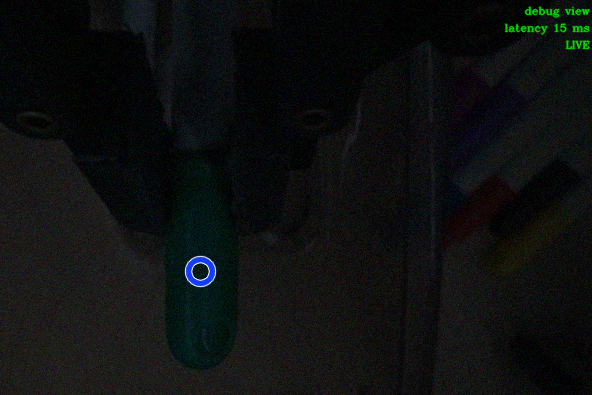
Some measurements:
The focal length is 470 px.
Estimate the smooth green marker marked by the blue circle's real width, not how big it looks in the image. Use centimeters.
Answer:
1.7 cm
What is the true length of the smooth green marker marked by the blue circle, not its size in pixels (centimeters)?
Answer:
5.0 cm
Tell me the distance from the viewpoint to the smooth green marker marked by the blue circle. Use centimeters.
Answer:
10.2 cm
